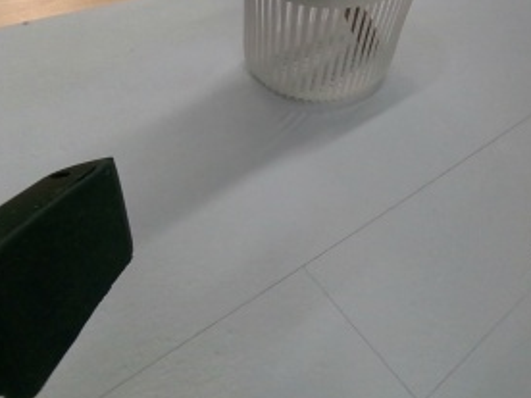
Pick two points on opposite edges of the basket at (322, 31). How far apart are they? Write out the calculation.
True span ≈ 11.3 cm
Edges: (245, 41), (397, 41)
Span in pixels = 397 − 245 = 152 px
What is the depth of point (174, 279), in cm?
22.4
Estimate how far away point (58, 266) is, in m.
0.068
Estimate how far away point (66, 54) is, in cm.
31.8
